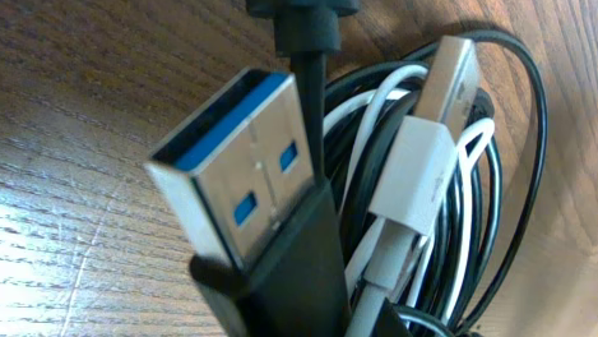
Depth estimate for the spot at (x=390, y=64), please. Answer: roughly 118 millimeters
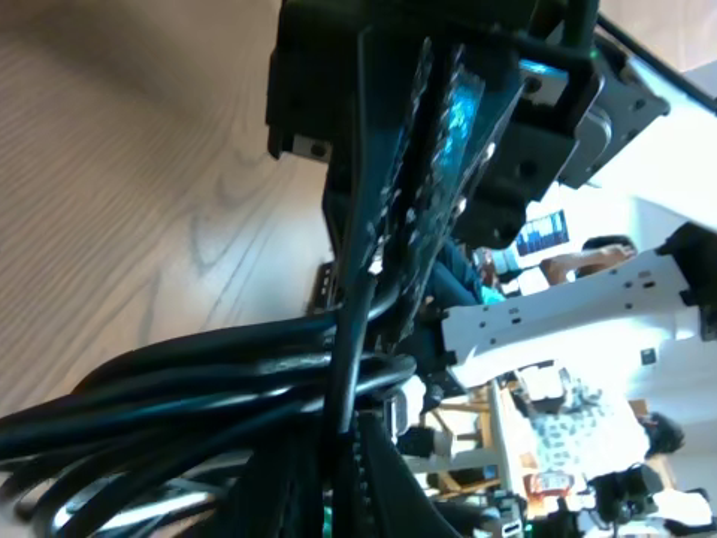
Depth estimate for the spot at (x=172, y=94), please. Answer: roughly 453 millimeters
